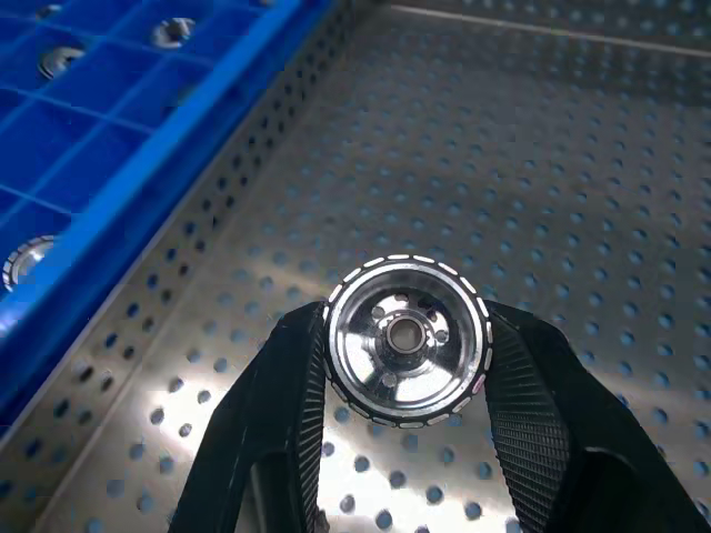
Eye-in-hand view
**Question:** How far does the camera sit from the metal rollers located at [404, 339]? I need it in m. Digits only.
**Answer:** 0.093

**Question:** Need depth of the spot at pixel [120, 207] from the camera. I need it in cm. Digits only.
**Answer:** 18.3

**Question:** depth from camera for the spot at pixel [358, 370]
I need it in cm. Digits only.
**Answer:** 9.2

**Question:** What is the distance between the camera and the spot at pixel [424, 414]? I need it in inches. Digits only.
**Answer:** 3.4

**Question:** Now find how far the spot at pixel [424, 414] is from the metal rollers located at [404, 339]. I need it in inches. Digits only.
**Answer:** 0.6

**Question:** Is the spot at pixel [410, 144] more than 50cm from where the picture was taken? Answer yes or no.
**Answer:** No.

